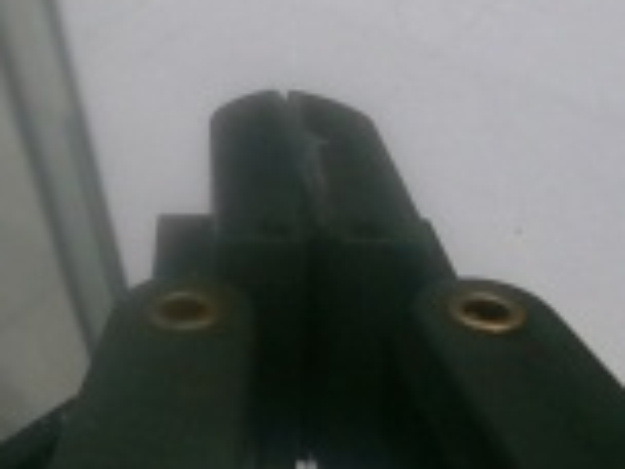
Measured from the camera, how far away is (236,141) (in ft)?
0.322

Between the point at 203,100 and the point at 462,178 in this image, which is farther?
the point at 203,100

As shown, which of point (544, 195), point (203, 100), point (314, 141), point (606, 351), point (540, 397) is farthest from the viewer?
point (203, 100)

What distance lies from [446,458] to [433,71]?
0.256 m

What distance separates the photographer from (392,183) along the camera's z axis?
91 millimetres

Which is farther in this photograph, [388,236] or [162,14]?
[162,14]

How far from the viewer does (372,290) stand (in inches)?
3.13

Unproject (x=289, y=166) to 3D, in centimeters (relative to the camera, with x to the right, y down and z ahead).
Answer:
(-0.3, -0.7, 9.3)

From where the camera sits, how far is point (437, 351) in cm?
6.9

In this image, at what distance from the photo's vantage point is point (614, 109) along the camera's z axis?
0.291 meters

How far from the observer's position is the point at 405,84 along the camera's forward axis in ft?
1.002

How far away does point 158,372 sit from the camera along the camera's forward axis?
0.065 m

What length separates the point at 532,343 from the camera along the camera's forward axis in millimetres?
70

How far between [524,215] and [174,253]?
187mm

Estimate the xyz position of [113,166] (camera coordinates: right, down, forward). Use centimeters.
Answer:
(-6.4, -2.2, 28.0)

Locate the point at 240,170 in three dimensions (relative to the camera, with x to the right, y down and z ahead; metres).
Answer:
(-0.008, -0.007, 0.092)

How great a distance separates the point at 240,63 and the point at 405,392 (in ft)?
0.848

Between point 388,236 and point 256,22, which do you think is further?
point 256,22

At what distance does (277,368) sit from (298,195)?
0.017 metres

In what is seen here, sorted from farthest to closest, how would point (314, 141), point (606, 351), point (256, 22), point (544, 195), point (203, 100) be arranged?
point (256, 22), point (203, 100), point (544, 195), point (606, 351), point (314, 141)

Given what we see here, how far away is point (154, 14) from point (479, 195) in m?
0.159

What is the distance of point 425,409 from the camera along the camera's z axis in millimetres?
70

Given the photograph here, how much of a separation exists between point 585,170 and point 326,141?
0.621 feet
